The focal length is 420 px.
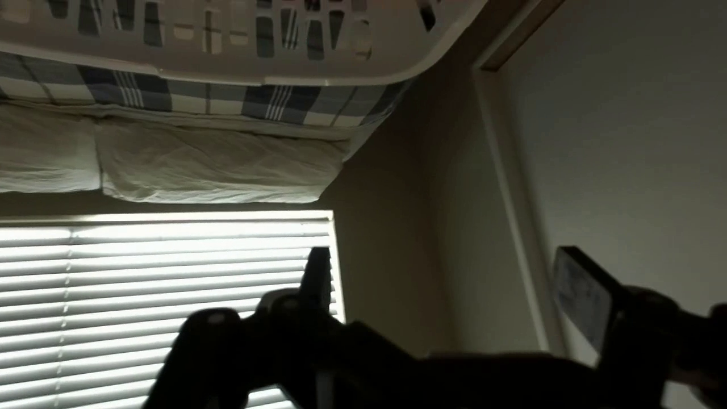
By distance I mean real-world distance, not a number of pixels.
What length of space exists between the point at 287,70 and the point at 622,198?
104.4cm

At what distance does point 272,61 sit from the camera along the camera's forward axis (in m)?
0.56

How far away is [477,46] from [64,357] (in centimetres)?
171.7

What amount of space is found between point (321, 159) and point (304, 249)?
0.47 meters

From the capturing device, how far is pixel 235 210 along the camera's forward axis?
1.49 m

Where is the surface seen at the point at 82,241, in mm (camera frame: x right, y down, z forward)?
(-865, 105, 1269)

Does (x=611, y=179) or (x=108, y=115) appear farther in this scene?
(x=611, y=179)

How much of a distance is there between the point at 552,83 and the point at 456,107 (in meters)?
0.46

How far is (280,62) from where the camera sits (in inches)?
22.10

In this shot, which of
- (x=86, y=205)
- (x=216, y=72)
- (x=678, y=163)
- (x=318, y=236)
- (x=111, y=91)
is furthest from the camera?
(x=318, y=236)

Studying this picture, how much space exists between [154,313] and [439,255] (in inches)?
45.46

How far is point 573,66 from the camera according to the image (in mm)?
1307

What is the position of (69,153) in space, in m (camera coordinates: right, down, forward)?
(-0.689, -0.124, 0.969)

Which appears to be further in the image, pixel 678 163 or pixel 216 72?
pixel 678 163

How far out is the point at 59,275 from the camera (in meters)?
1.22

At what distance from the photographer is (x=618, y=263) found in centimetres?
119.6

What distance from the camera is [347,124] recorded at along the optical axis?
3.818ft

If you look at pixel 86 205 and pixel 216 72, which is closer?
pixel 216 72

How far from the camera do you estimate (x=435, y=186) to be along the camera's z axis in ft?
6.36

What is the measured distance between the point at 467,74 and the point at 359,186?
63.8 centimetres

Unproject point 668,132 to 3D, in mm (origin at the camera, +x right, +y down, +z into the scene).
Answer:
(770, -191, 1064)

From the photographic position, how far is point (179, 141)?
106.0cm

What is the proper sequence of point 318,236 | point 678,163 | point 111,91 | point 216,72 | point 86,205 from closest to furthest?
1. point 216,72
2. point 111,91
3. point 678,163
4. point 86,205
5. point 318,236
